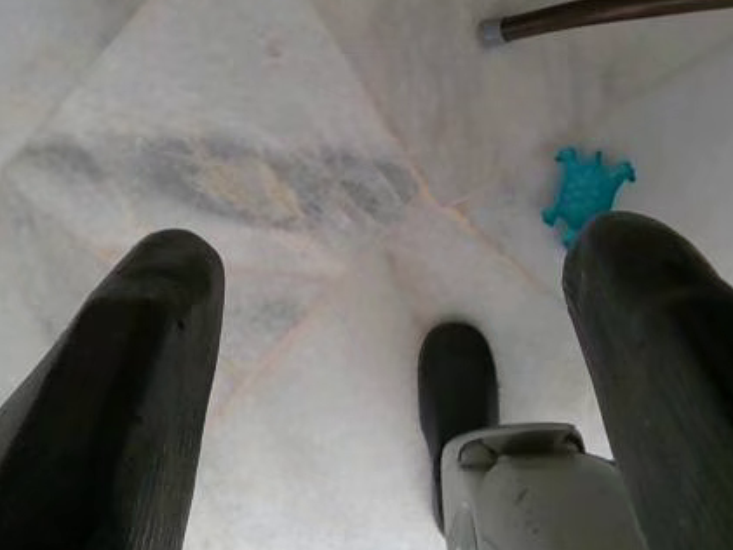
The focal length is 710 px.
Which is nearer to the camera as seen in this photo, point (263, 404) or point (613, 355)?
point (613, 355)

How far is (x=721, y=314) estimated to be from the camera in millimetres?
74

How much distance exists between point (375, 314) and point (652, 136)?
0.978 ft

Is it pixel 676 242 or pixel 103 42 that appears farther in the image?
pixel 103 42

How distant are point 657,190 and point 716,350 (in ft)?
2.08

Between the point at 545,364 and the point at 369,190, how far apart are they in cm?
22.3

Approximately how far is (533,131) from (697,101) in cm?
15.0

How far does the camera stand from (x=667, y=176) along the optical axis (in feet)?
2.15

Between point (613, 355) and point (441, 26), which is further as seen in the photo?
point (441, 26)

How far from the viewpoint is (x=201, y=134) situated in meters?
0.68

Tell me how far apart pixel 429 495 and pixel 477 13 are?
0.44 m

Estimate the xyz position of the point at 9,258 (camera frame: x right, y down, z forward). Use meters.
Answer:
(-0.348, -0.016, 0.698)

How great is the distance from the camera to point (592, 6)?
0.57 metres

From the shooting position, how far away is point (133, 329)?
7.1 centimetres

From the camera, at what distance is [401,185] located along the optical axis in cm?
66.5

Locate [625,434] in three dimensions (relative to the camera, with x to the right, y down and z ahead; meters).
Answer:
(0.030, 0.019, 0.087)

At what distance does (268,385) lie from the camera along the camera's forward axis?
2.238ft

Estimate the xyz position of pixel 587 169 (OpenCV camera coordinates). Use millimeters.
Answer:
(196, -93, 641)

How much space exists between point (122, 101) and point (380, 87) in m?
0.25

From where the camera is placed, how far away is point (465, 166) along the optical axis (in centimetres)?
66.0

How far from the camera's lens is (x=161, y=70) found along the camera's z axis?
2.226ft
